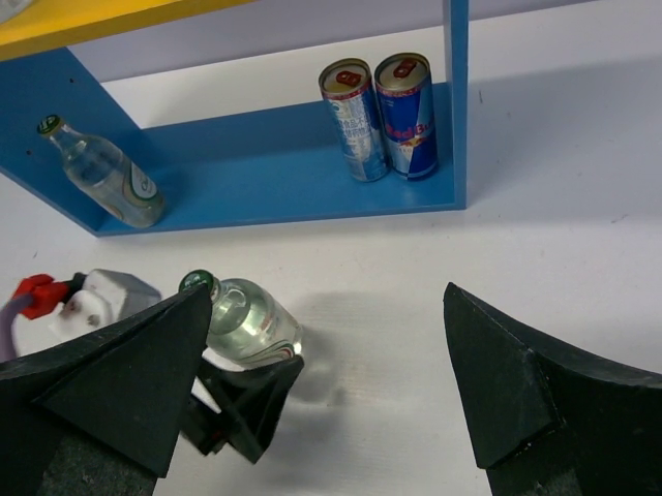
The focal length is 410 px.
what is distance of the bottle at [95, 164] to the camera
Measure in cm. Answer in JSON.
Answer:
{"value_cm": 46}
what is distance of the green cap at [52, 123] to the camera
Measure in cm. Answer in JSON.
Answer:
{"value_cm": 42}
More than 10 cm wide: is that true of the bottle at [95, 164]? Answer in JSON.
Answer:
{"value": false}
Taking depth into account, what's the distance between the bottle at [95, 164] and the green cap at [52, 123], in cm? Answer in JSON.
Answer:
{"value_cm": 6}
